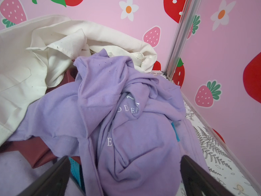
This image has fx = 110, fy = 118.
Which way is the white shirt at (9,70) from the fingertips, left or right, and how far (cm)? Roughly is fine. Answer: left by 19 cm
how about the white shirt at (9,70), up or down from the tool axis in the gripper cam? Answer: up
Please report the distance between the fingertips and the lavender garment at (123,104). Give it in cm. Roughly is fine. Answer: ~8 cm
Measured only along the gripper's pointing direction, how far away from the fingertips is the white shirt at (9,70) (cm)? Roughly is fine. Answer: ~13 cm
